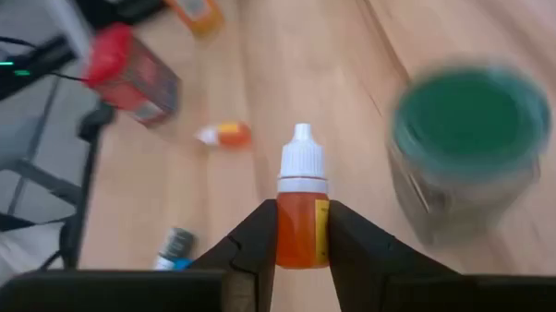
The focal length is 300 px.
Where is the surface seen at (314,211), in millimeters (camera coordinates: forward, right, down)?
(95, 12, 18)

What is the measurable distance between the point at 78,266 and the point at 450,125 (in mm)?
330

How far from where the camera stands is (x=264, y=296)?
0.245 feet

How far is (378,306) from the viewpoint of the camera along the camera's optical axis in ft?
0.20

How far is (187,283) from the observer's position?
3.4 cm

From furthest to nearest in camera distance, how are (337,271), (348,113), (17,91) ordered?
(17,91), (348,113), (337,271)

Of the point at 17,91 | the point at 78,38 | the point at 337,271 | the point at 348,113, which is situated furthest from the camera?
the point at 17,91

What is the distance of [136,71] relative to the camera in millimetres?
278

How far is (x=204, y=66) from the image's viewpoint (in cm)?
34.1

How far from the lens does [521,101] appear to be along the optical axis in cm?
9.1

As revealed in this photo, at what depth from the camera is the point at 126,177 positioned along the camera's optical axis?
311 mm

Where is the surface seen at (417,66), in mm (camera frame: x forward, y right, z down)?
(234, 109, -70)

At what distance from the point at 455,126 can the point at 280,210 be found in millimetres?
63

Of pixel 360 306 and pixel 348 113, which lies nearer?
pixel 360 306

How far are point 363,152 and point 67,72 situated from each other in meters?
0.51

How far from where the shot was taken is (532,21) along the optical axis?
0.21 meters

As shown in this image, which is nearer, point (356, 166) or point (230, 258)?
point (230, 258)

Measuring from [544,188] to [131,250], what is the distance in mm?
305

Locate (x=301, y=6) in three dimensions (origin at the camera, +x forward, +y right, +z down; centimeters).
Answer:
(32.1, 2.5, -16.0)

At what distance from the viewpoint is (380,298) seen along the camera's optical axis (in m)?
0.06

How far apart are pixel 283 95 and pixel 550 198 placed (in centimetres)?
20.0

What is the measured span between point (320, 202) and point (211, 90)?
0.830 feet
